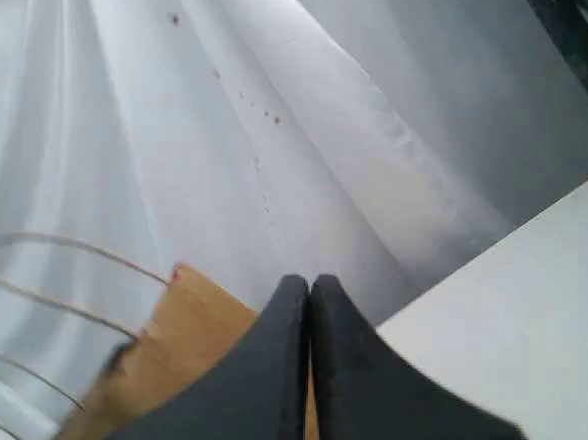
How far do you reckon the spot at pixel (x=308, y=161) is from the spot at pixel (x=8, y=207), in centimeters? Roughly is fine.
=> 57 cm
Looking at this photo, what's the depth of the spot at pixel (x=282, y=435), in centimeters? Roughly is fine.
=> I'd say 6 cm.
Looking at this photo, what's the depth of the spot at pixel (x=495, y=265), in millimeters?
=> 627 mm, roughly.
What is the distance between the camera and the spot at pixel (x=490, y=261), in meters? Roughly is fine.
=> 0.64 m from the camera.
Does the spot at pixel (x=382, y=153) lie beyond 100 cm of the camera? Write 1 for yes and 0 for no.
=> 0
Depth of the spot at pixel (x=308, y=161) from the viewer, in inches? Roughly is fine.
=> About 34 in from the camera.
